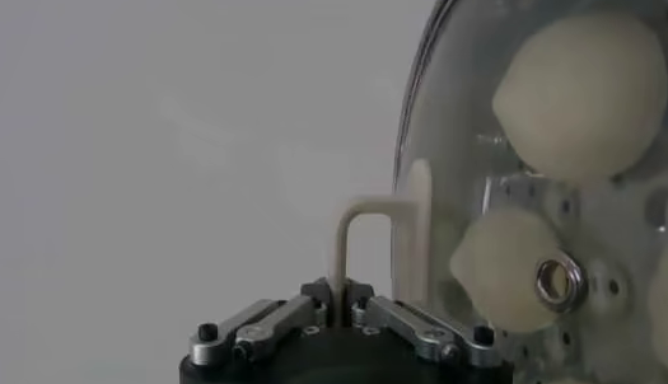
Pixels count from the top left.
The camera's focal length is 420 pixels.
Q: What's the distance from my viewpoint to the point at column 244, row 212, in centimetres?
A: 46.3 centimetres
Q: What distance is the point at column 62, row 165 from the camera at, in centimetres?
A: 43.2 centimetres
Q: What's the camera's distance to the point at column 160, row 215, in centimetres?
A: 44.9 centimetres
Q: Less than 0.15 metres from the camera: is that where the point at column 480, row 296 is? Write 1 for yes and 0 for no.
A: 0
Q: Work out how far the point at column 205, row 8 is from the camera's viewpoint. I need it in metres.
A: 0.443 metres
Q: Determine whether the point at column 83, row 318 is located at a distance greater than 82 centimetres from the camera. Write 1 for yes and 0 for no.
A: 0
